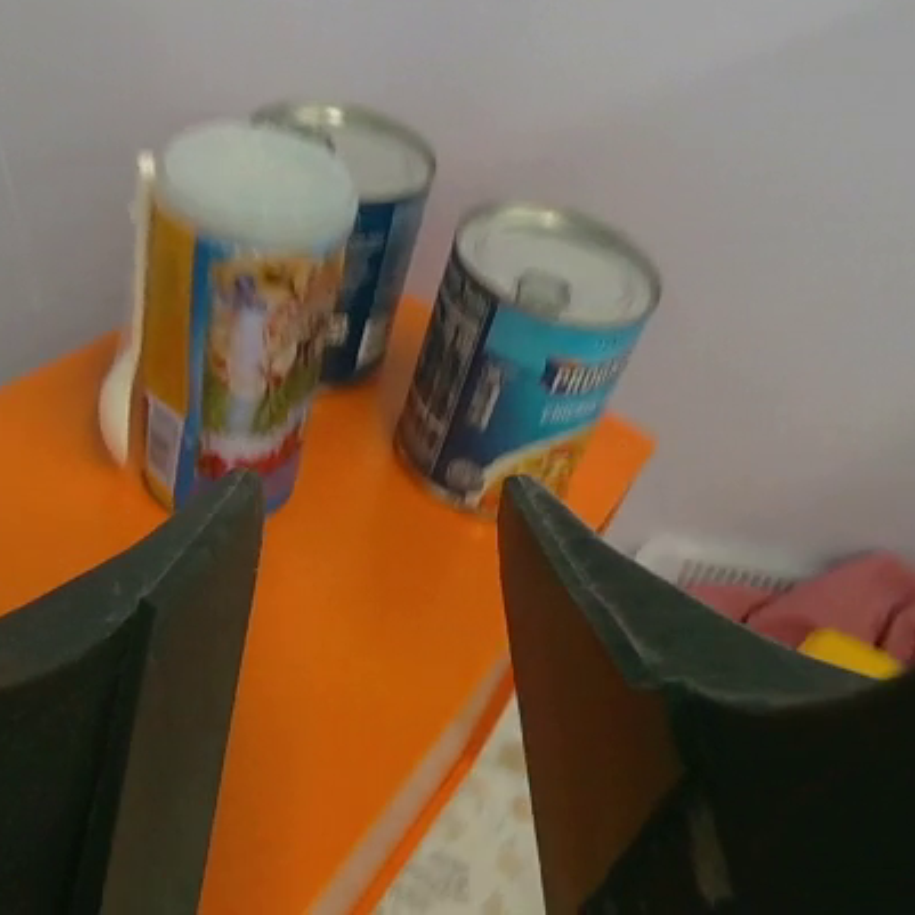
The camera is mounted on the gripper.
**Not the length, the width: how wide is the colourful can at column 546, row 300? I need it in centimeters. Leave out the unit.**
7.7

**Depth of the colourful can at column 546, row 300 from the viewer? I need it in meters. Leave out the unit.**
0.335

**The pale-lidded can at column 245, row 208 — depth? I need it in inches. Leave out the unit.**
10.8

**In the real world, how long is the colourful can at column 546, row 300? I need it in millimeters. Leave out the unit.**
133

